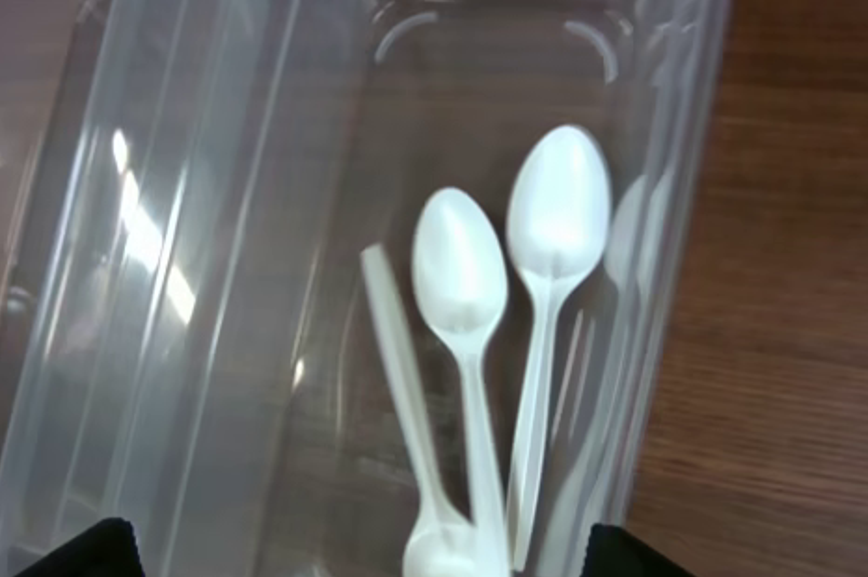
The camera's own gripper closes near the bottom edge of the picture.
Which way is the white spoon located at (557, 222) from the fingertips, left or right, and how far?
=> Right by 7.4cm.
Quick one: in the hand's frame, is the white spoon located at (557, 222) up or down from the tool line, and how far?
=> Up by 1.3cm.
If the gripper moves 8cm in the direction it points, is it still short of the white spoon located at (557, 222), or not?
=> Yes.
